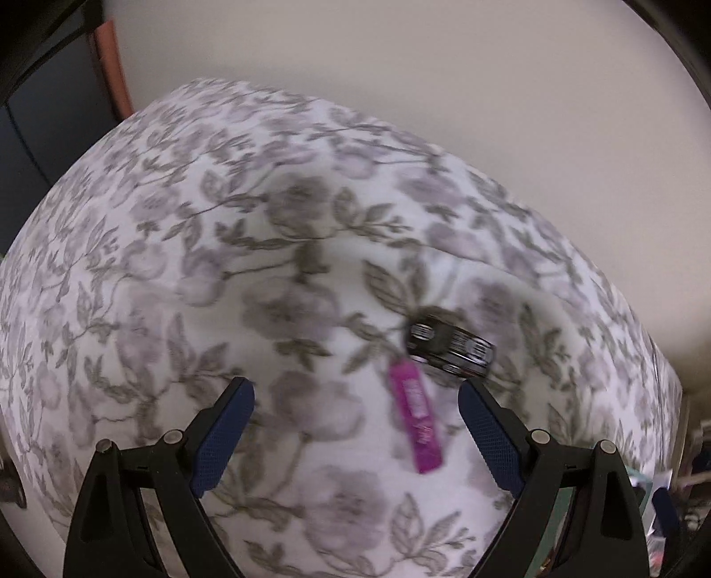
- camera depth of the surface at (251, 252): 8.6 in
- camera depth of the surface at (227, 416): 3.3 in
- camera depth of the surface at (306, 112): 12.4 in
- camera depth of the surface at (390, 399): 7.3 in
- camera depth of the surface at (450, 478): 6.5 in
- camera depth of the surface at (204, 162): 10.3 in
